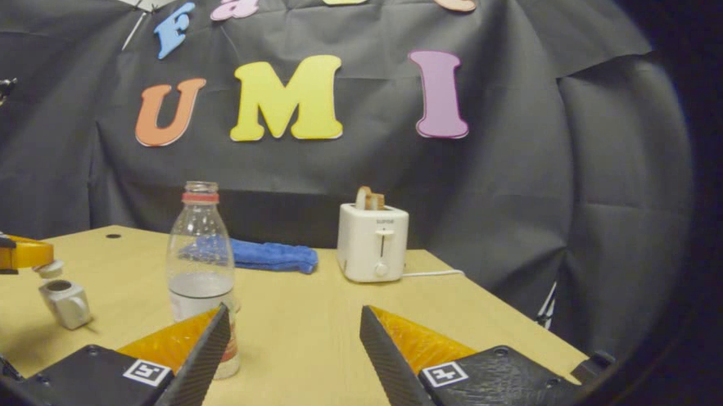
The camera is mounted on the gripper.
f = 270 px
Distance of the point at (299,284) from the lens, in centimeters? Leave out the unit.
47.1
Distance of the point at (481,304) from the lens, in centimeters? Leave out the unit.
39.7
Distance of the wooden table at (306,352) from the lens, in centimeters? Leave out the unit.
25.8
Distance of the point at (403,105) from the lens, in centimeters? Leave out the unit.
64.8
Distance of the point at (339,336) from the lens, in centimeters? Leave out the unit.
30.5
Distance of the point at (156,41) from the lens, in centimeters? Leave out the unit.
71.1
